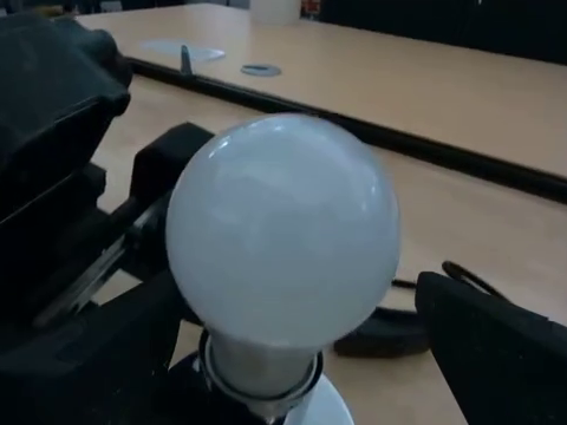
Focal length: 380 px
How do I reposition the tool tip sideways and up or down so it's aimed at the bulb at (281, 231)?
You'd go 0.3 inches left and 1.0 inches up.
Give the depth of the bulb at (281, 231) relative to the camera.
Estimated at 3.1 inches.
